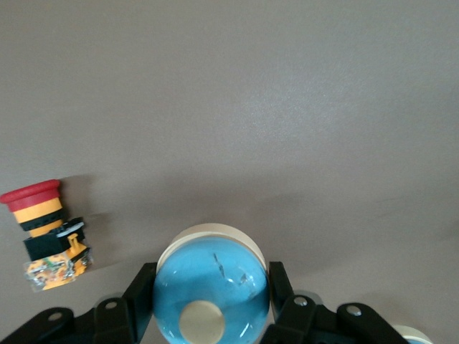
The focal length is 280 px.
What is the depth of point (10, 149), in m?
0.223
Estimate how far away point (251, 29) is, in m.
0.207
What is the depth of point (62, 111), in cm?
21.9
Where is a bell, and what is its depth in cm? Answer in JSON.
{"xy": [211, 287], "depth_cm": 12.2}
